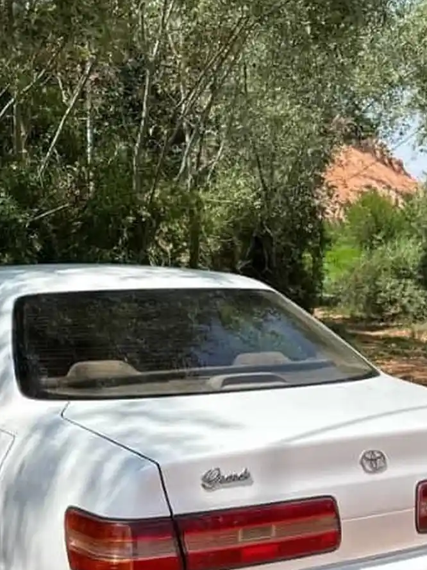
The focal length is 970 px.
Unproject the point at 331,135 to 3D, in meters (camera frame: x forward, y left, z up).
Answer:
(17.35, -2.12, 2.70)

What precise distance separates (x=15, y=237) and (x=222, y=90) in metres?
6.26

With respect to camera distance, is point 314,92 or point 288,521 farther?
point 314,92

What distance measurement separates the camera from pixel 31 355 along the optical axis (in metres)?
3.40

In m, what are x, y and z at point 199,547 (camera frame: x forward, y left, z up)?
(2.53, 0.03, -0.67)

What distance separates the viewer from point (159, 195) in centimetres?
1151

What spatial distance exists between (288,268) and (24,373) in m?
15.7

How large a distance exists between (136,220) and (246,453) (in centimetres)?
836

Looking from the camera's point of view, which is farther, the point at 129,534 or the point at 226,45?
the point at 226,45

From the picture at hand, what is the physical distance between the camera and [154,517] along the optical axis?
2495 mm

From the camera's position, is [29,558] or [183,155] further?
[183,155]

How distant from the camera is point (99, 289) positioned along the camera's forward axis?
12.5 feet

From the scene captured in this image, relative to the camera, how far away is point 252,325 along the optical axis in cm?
382

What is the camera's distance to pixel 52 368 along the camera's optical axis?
11.0ft

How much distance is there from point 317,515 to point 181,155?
12.3 meters

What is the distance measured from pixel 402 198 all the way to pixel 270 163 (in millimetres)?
8707

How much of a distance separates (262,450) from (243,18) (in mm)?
8315

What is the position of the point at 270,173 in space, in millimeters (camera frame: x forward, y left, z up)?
(17367, -1023, 2002)

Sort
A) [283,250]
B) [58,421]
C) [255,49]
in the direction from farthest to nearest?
[283,250] → [255,49] → [58,421]

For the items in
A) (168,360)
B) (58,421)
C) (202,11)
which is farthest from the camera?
(202,11)

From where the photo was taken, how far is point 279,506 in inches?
103

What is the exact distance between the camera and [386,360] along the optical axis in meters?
12.9

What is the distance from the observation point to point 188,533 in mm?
2524
